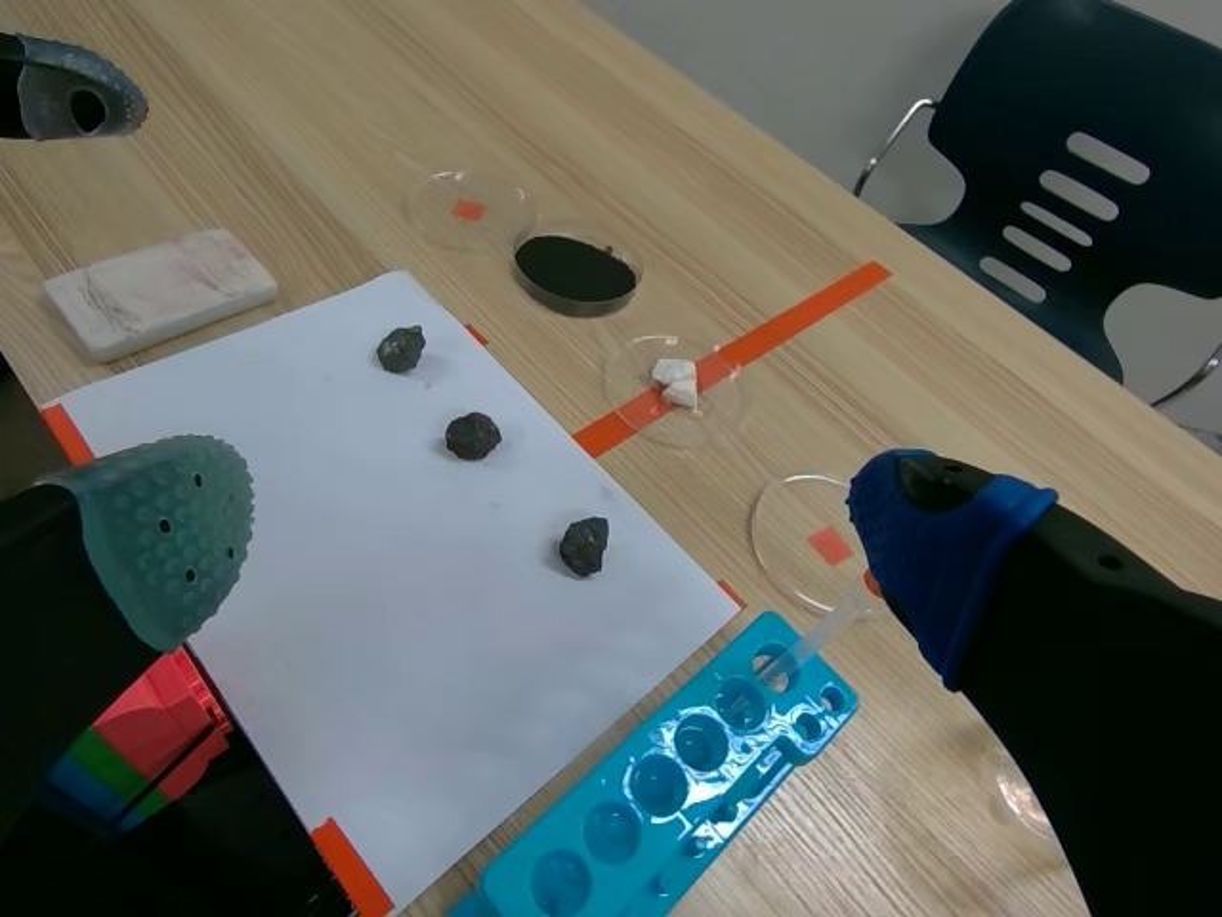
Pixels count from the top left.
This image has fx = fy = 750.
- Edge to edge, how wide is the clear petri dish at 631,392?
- Close to 89 millimetres.
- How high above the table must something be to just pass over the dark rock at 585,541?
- It reaches 19 millimetres.
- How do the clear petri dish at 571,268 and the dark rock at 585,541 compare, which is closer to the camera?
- I'd say the dark rock.
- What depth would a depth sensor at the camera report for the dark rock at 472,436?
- It's roughly 391 millimetres from the lens.
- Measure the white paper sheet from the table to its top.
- It's 17 millimetres tall.
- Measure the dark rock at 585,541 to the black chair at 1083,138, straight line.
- The distance is about 1008 millimetres.
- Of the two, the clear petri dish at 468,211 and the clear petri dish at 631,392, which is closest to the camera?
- It looks like the clear petri dish at 631,392 is nearer.
